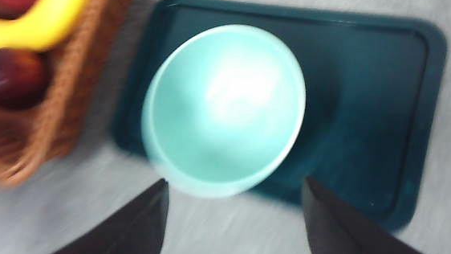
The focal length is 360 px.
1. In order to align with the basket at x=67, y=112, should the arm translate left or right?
Left
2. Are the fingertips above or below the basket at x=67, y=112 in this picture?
Below
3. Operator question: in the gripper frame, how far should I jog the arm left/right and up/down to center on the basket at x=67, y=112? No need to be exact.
Left 15 centimeters, down 6 centimeters
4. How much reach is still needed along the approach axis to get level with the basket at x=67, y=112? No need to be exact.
20 centimeters
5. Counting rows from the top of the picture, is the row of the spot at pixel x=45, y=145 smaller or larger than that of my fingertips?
Smaller
